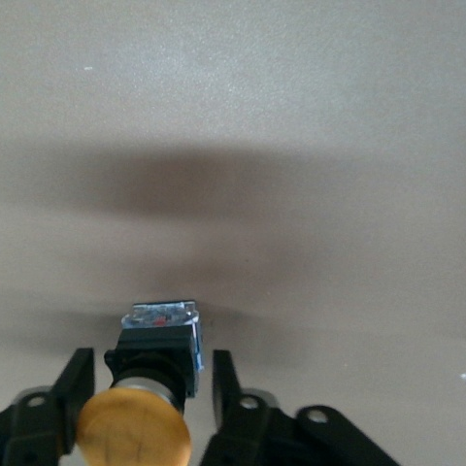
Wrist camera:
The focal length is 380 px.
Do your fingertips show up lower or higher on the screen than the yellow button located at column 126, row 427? Higher.
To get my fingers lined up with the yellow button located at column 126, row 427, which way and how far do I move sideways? Left: 0.006 meters.
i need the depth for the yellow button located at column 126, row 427 0.115 meters.
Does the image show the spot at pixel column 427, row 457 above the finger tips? No.
